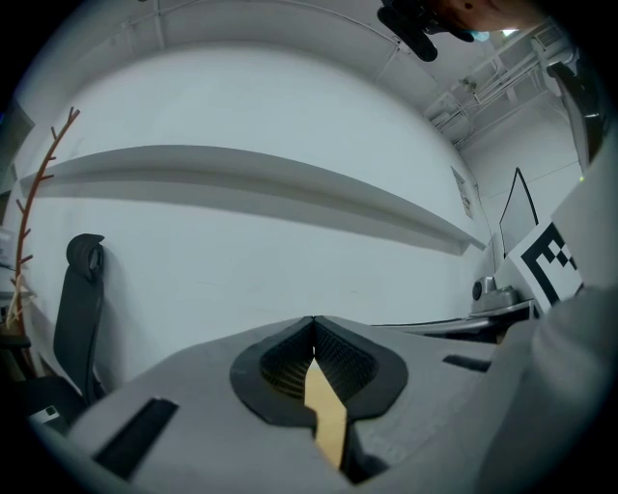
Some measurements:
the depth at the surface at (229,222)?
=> Roughly 520 millimeters from the viewpoint.
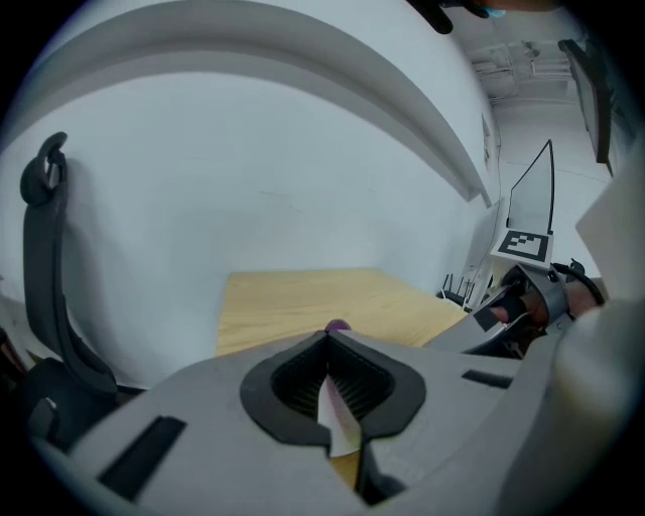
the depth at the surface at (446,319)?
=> Roughly 318 millimeters from the viewpoint.
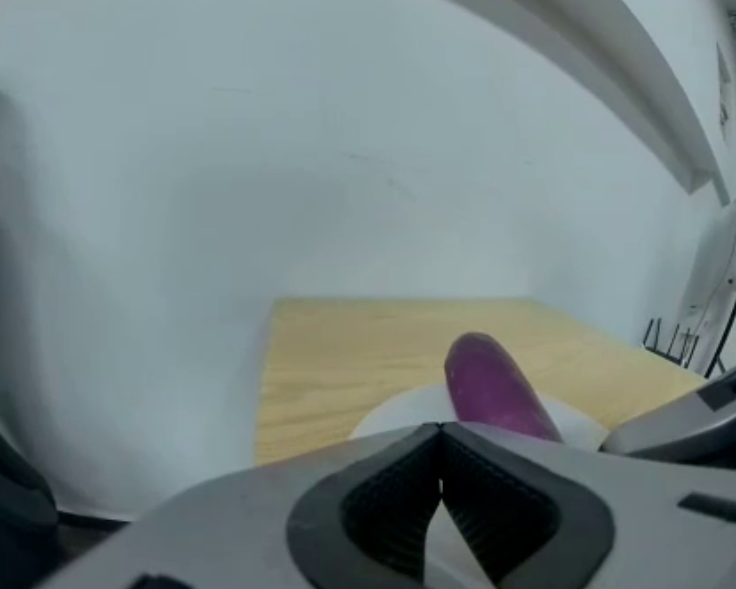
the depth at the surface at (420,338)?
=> Roughly 351 millimeters from the viewpoint.
